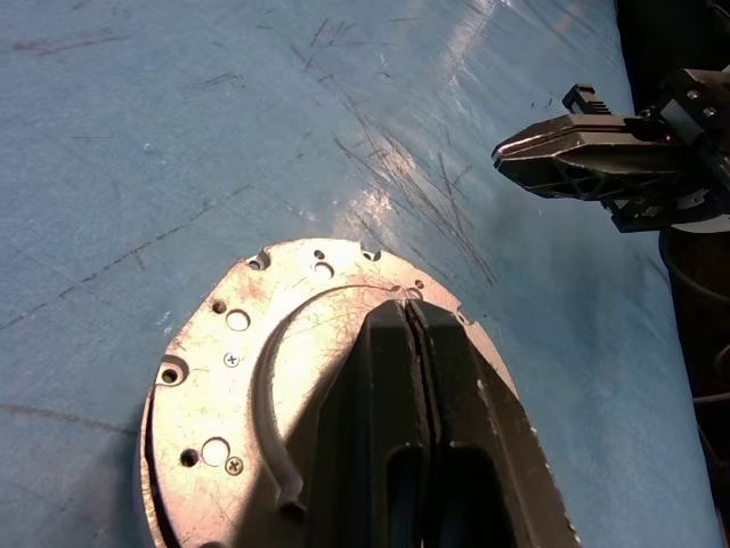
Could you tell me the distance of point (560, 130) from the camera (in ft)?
0.524

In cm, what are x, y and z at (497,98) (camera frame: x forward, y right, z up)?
(31.9, 9.6, 12.8)

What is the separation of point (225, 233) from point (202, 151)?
0.040 metres

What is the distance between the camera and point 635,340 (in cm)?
24.3

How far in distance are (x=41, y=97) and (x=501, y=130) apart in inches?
9.77

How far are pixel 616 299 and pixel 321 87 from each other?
201 millimetres

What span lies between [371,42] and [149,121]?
0.163 m

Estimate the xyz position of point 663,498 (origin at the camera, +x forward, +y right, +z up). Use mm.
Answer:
(192, 130, -96)

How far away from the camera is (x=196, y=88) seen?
191 mm

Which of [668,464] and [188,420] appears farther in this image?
[668,464]

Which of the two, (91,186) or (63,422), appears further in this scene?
(91,186)

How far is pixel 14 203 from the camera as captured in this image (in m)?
0.132

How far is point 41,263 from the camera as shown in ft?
0.413

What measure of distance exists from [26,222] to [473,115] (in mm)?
248

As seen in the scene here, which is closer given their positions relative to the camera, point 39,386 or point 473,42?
point 39,386

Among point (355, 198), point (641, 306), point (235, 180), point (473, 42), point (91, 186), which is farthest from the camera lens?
point (473, 42)

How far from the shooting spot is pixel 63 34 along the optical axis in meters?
0.175

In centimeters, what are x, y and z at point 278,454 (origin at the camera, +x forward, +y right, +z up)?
(8.4, -1.6, -3.3)

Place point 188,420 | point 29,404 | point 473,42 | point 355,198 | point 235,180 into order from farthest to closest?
1. point 473,42
2. point 355,198
3. point 235,180
4. point 29,404
5. point 188,420

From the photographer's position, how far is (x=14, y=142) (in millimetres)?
142

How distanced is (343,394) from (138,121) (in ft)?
0.483

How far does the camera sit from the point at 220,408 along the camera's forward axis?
0.279 ft

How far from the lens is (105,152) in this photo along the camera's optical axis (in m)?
0.155
